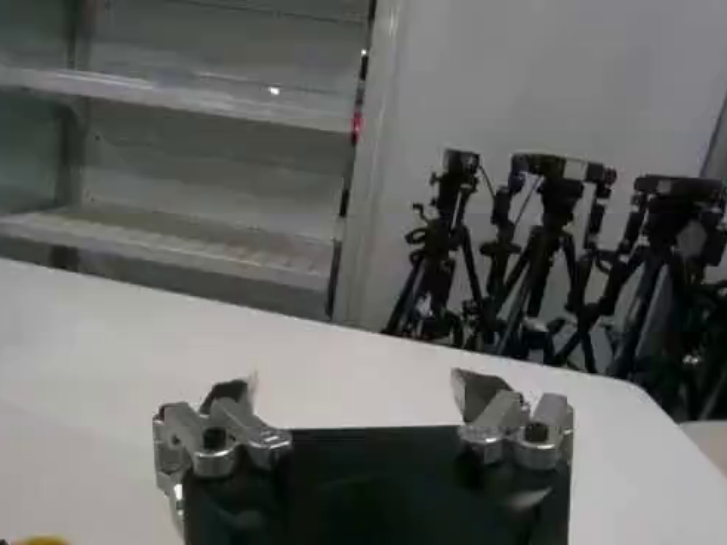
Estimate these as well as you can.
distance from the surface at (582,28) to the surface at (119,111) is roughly 5 feet
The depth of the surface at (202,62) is 5 feet.
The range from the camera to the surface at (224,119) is 5 feet.
